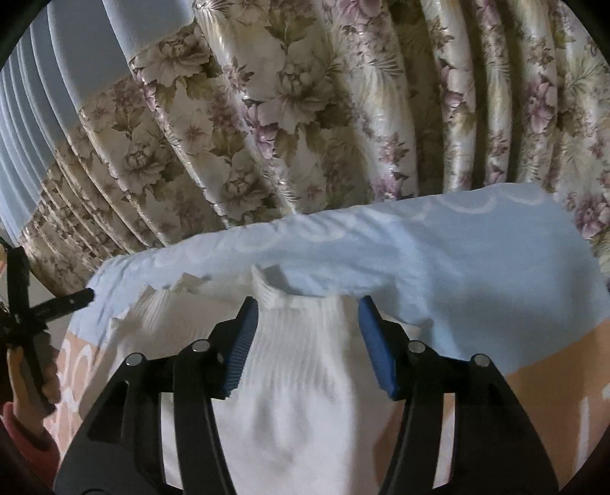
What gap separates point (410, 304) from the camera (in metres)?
0.195

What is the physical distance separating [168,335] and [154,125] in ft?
1.776

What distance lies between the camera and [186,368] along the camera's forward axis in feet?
0.206

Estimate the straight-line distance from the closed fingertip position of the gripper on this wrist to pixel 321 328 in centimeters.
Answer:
8.1

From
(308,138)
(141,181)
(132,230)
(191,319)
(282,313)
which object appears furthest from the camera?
(132,230)

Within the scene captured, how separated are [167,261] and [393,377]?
417 mm

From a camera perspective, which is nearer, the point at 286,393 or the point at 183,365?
the point at 183,365

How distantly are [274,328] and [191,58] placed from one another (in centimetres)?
53.4

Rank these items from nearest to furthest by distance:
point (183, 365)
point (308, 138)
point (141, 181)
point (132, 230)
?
point (183, 365), point (308, 138), point (141, 181), point (132, 230)

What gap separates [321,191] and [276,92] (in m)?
0.224

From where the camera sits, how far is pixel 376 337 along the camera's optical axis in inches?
3.52

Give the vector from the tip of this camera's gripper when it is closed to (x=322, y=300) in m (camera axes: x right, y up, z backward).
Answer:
(0.016, -0.018, -0.091)

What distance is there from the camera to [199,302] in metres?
0.274

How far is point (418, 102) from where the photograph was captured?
35.7 centimetres

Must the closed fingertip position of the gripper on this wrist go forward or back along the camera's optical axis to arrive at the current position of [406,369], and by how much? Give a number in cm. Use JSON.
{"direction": "back", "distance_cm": 6.1}

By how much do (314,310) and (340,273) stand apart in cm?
5.4

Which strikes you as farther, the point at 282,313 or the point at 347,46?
the point at 347,46

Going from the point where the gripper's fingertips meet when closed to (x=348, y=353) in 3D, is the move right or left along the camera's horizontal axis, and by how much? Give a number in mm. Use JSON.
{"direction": "right", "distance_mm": 33}

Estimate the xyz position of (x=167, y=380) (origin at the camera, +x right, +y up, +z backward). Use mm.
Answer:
(-48, -48, -62)

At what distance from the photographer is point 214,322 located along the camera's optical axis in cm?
24.5

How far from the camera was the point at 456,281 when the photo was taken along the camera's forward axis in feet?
0.625

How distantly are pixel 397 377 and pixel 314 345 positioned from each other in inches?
5.21

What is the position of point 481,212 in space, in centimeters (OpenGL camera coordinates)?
(22.0, 3.9, -23.0)

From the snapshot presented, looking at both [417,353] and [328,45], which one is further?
[328,45]

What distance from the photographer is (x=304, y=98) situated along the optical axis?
1.236 feet

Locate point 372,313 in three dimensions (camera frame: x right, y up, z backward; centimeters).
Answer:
(3.1, -3.3, -10.2)

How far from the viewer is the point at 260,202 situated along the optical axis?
618 mm
